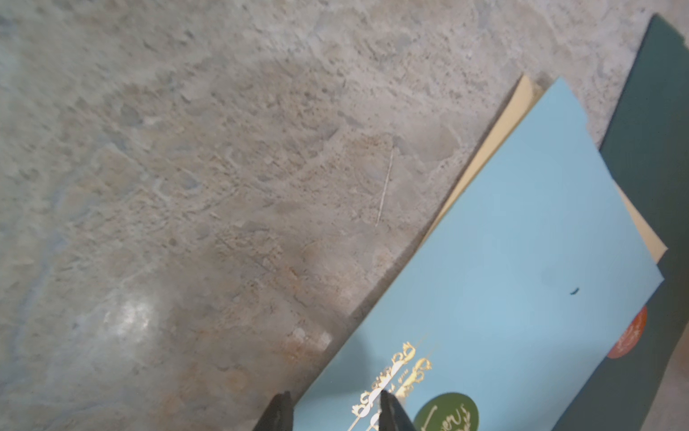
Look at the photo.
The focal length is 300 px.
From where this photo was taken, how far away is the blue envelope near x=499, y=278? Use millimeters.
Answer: Looks like 116 millimeters.
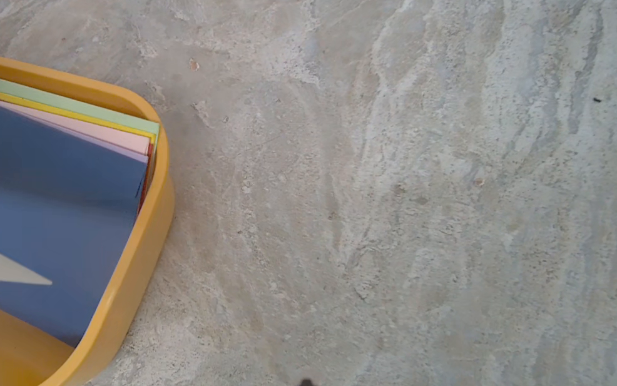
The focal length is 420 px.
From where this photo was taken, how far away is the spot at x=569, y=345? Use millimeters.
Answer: Looks like 249 millimeters.
